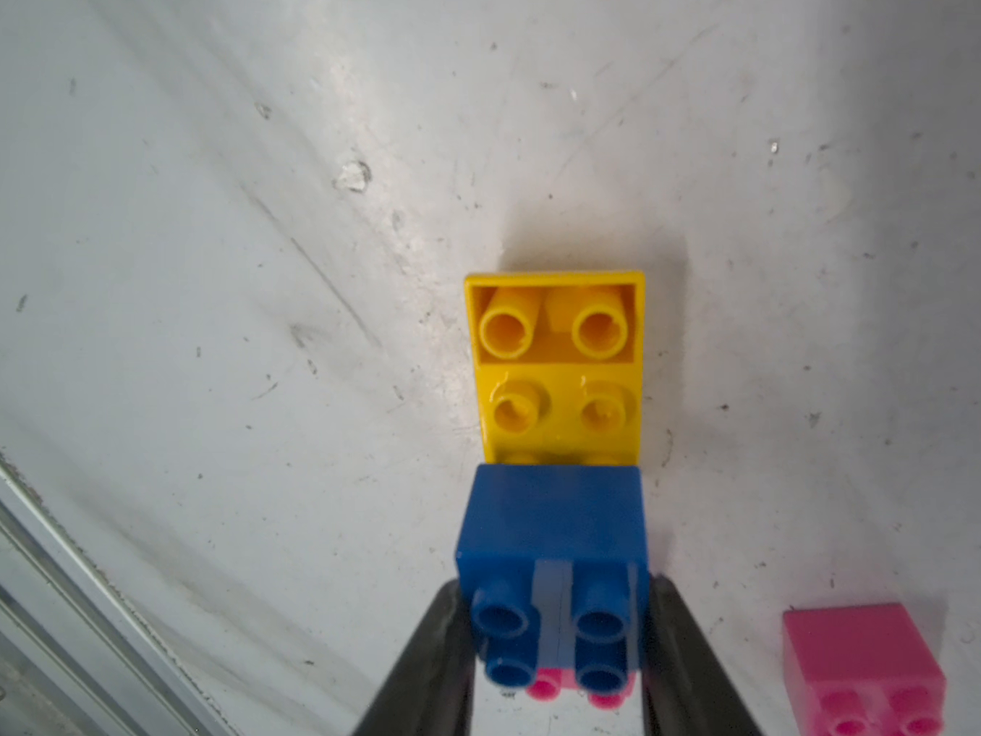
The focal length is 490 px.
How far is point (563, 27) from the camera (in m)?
0.084
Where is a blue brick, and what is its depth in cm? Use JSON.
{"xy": [552, 540], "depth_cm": 8.2}
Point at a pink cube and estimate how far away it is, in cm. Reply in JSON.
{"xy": [865, 679], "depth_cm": 12.0}
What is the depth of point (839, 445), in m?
0.114
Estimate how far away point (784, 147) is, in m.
0.089
